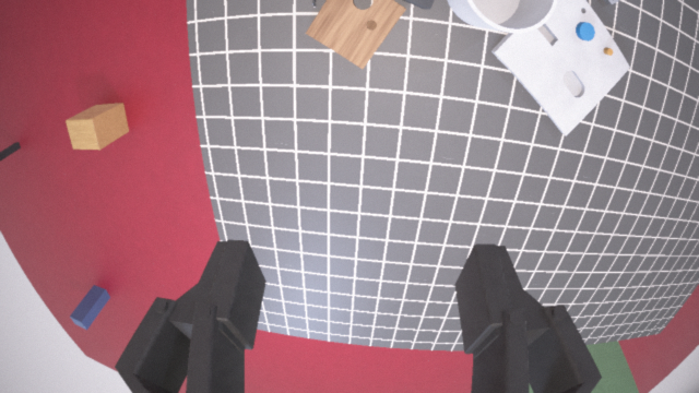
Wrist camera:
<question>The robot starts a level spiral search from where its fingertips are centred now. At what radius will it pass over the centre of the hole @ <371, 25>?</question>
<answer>About 7.1 centimeters</answer>
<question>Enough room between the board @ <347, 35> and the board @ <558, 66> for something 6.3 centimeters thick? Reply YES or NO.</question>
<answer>YES</answer>
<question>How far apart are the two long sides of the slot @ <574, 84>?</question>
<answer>About 1.9 centimeters</answer>
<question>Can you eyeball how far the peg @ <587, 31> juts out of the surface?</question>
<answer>About 0.9 centimeters</answer>
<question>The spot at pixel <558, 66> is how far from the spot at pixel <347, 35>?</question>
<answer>About 21.5 centimeters</answer>
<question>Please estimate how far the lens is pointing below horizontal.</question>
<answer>About 58°</answer>
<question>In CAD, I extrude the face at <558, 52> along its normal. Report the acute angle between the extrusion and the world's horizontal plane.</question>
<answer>About 90°</answer>
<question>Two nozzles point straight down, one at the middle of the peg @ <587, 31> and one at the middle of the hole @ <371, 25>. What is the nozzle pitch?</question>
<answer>About 21.9 centimeters</answer>
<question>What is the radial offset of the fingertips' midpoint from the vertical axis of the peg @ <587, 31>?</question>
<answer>About 22.8 centimeters</answer>
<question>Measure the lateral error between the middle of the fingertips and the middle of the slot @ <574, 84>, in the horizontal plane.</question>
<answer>About 20.9 centimeters</answer>
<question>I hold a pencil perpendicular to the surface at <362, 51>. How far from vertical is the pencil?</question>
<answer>About 0°</answer>
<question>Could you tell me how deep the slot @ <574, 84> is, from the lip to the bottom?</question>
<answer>About 0.7 centimeters</answer>
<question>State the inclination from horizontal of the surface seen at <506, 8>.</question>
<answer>About 0°</answer>
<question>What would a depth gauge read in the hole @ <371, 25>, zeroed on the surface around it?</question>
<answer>About 0.6 centimeters</answer>
